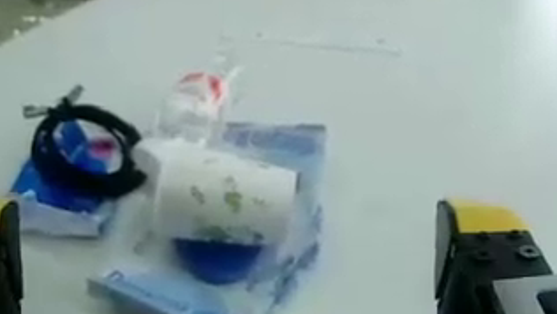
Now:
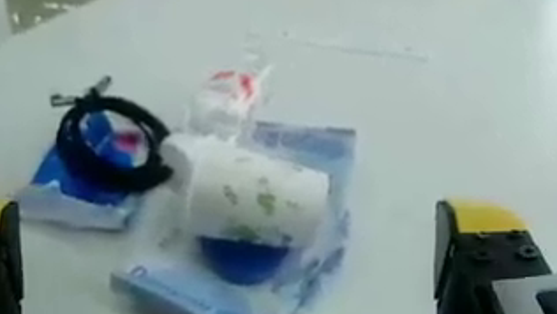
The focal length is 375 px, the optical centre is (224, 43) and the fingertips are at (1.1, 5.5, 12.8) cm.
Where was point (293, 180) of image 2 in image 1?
[259, 178]
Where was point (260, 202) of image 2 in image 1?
[227, 201]
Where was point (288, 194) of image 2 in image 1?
[254, 192]
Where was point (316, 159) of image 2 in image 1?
[287, 157]
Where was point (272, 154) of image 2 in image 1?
[242, 153]
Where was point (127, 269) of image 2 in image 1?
[104, 273]
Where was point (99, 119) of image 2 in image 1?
[73, 127]
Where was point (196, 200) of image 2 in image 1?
[164, 201]
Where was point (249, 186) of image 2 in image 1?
[216, 185]
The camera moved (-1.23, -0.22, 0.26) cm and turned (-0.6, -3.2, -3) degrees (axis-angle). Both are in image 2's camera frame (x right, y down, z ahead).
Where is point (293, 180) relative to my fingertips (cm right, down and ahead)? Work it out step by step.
Same point in image 1: (259, 178)
Lens distortion: too large to triangulate
Depth ≈ 21.1 cm
Right of the camera ≈ 4.1 cm
Down from the camera ≈ 8.2 cm
From the fingertips = (right, down, depth) - fingertips = (4.1, 8.2, 21.1) - (1.1, 5.5, 12.8) = (3.0, 2.7, 8.3) cm
Would the fingertips close on that exact spot? no
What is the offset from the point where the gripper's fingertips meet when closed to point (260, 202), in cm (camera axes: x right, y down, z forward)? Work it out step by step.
Same point in image 1: (227, 201)
Lens distortion: too large to triangulate
Depth ≈ 20.1 cm
Right of the camera ≈ 2.1 cm
Down from the camera ≈ 9.2 cm
From the fingertips = (right, down, depth) - fingertips = (2.1, 9.2, 20.1) - (1.1, 5.5, 12.8) = (1.0, 3.7, 7.3) cm
Would the fingertips close on that exact spot? no
